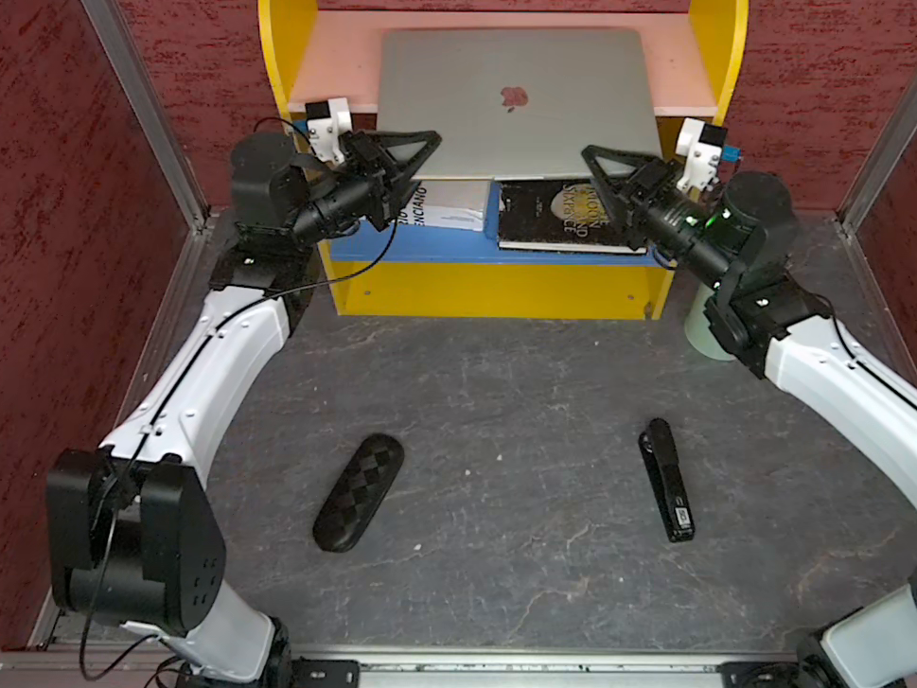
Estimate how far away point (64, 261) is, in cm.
89.4
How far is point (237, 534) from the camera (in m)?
0.870
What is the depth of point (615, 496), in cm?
90.5
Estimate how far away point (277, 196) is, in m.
0.595
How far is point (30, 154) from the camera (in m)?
0.827
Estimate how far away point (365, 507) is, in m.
0.871
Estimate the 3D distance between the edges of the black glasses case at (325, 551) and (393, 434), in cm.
16.6
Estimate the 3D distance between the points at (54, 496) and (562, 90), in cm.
61.1
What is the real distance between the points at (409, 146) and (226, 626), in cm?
47.6
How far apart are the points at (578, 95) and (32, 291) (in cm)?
69.6
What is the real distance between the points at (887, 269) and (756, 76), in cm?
42.4
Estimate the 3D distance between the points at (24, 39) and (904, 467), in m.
1.005
